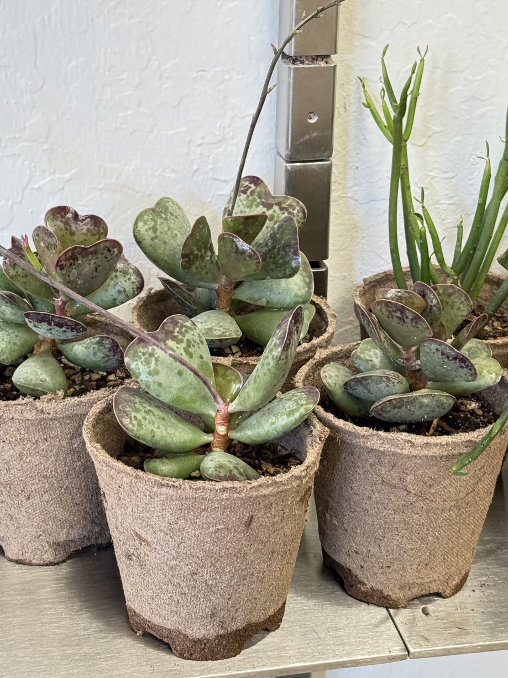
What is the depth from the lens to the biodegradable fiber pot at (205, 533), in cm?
44.3
